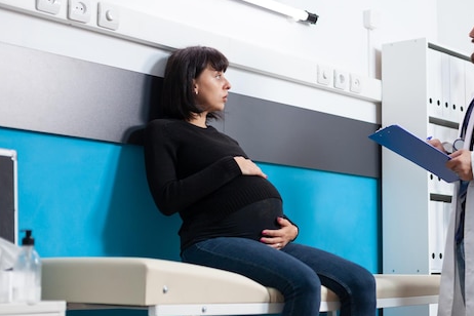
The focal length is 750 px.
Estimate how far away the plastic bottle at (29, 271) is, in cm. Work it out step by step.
Endpoints: (27, 229), (27, 303)
Physical size: about 15.4 cm
Apparent size = 303 - 229 = 74 px
Distance from the camera = focal length * physical size / apparent size = 750 * 15.4 / 74 = 156.1 cm
